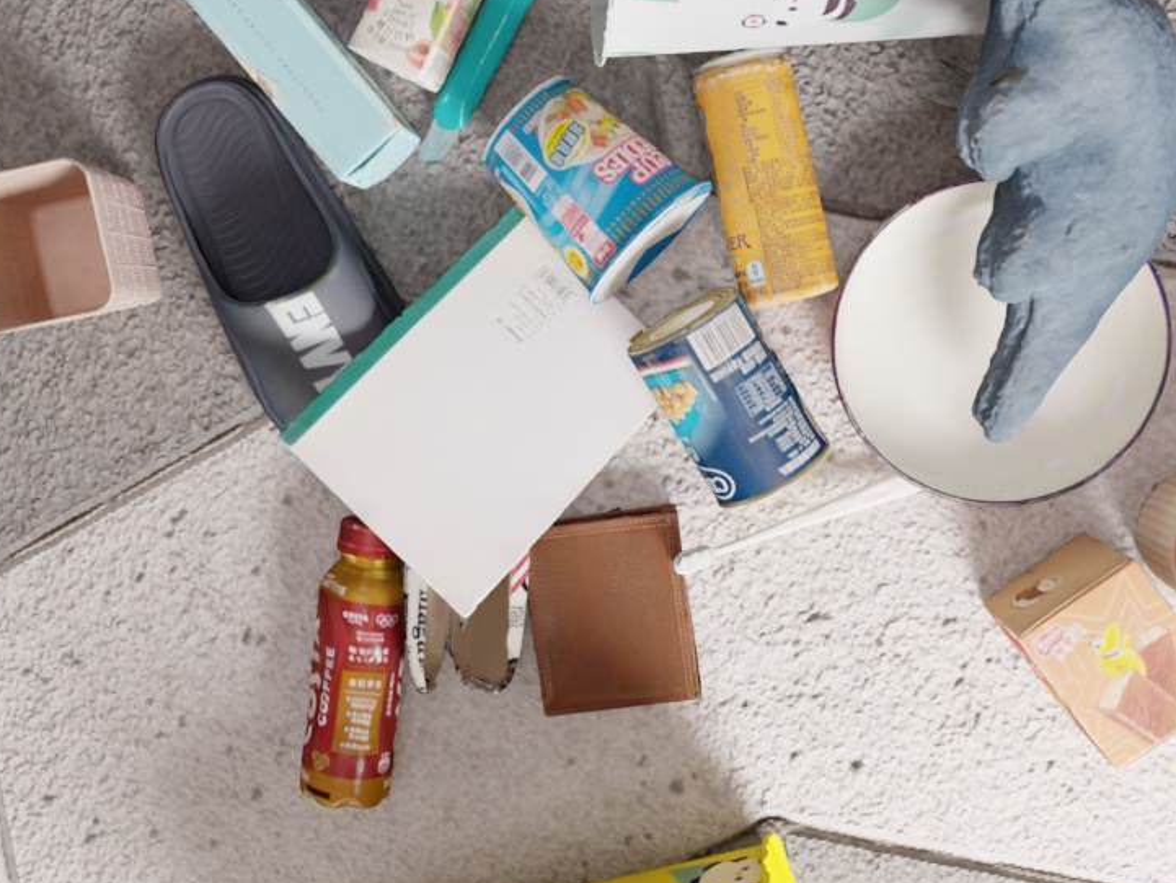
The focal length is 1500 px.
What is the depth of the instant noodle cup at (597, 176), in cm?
87.7
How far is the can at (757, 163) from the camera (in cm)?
87.9
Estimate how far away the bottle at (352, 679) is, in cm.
92.6
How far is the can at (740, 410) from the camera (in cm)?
87.4
